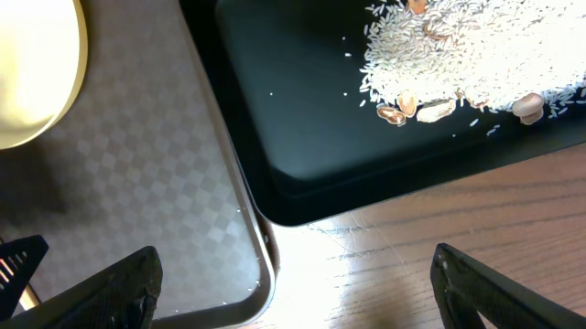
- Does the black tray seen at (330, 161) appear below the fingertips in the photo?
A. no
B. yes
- A. no
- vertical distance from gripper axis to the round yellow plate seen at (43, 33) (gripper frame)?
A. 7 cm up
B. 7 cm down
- A. 7 cm up
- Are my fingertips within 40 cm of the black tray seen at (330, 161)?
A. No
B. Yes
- B. Yes
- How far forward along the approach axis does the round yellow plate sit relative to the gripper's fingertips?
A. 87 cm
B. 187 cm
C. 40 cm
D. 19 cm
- D. 19 cm
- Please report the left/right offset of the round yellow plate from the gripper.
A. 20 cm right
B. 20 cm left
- B. 20 cm left
